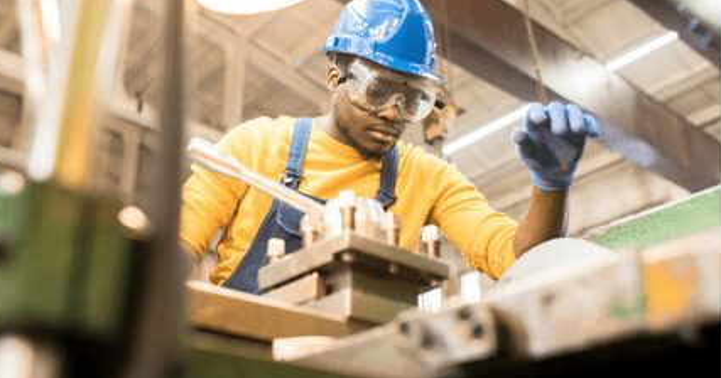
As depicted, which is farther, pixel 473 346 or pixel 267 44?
pixel 267 44

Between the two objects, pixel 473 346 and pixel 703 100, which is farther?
pixel 703 100

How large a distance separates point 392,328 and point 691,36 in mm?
3074

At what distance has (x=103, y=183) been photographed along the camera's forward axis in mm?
580

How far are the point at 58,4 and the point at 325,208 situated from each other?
59cm

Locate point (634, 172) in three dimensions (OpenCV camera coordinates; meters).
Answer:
(2.12, -0.13, 6.41)

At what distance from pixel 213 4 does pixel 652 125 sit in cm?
312

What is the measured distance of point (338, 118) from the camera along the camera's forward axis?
79.3 inches

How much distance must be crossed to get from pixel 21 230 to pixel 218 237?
4.77 feet

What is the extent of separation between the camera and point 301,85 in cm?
494

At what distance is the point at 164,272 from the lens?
0.50 m

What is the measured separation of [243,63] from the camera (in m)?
4.82

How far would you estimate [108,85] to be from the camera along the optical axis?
21.6 inches

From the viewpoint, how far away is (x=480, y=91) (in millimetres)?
5594

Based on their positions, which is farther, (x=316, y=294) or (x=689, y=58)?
(x=689, y=58)

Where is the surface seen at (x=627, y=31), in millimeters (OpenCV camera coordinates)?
(1693, -1004, 5220)

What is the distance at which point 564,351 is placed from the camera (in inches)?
24.0

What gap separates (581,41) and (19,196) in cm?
523

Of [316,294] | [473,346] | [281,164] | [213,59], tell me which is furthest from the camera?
[213,59]

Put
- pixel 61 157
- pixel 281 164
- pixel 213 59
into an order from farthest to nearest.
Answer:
1. pixel 213 59
2. pixel 281 164
3. pixel 61 157

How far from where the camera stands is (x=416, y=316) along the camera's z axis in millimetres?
675

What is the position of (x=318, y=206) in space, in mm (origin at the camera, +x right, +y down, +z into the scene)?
(-60, 25, 1152)

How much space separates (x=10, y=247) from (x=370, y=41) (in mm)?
1395
